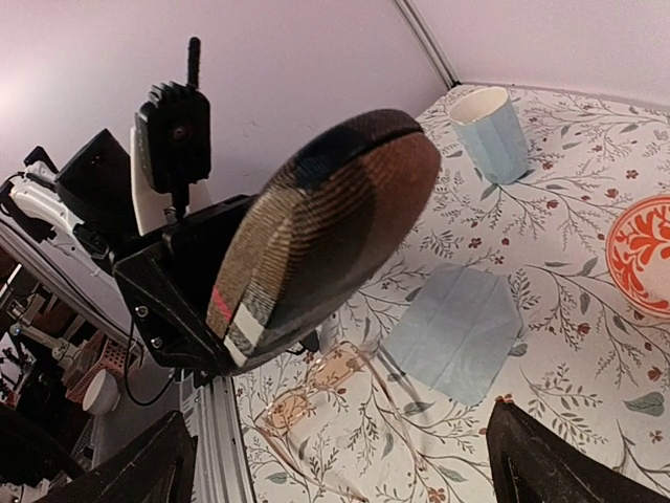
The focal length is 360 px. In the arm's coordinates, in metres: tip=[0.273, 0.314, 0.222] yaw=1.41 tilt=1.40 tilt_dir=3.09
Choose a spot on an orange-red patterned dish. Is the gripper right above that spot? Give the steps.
Orange-red patterned dish: at (639, 240)
Going straight down, the gripper lands: below the image
Gap right in the image ≈ 0.193 m
Gap up in the image ≈ 0.144 m
Image right, in the arm's axes = (cos(yaw), sin(yaw)) = (cos(1.41), sin(1.41)) = (0.160, 0.987)
Image up, in the arm's axes = (-sin(yaw), cos(yaw)) = (-0.987, 0.160)
Move = gap right × image right + gap up × image up = 0.193 × (0.160, 0.987) + 0.144 × (-0.987, 0.160) = (-0.111, 0.214) m
Target = tip + move = (0.273, 0.314) + (-0.111, 0.214) = (0.162, 0.528) m
Length of the move = √((-0.111)² + 0.214²) = 0.241 m
Lined up (within 0.02 m)? 0.241 ≥ 0.02, so no
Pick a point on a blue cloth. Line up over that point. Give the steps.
Blue cloth: at (452, 340)
Going straight down, the gripper lands: below the image
Gap right in the image ≈ -0.005 m
Gap up in the image ≈ 0.169 m
Image right, in the arm's axes = (cos(yaw), sin(yaw)) = (cos(1.41), sin(1.41)) = (0.160, 0.987)
Image up, in the arm's axes = (-sin(yaw), cos(yaw)) = (-0.987, 0.160)
Move = gap right × image right + gap up × image up = -0.005 × (0.160, 0.987) + 0.169 × (-0.987, 0.160) = (-0.168, 0.022) m
Target = tip + move = (0.273, 0.314) + (-0.168, 0.022) = (0.105, 0.336) m
Length of the move = √((-0.168)² + 0.022²) = 0.169 m
Lined up already (within 0.02 m)? 0.169 ≥ 0.02, so no
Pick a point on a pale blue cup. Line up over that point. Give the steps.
Pale blue cup: at (485, 119)
Going straight down, the gripper lands: below the image
Gap right in the image ≈ 0.137 m
Gap up in the image ≈ 0.326 m
Image right, in the arm's axes = (cos(yaw), sin(yaw)) = (cos(1.41), sin(1.41)) = (0.160, 0.987)
Image up, in the arm's axes = (-sin(yaw), cos(yaw)) = (-0.987, 0.160)
Move = gap right × image right + gap up × image up = 0.137 × (0.160, 0.987) + 0.326 × (-0.987, 0.160) = (-0.300, 0.187) m
Target = tip + move = (0.273, 0.314) + (-0.300, 0.187) = (-0.027, 0.501) m
Length of the move = √((-0.300)² + 0.187²) = 0.354 m
Lined up already (within 0.02 m)? 0.354 ≥ 0.02, so no
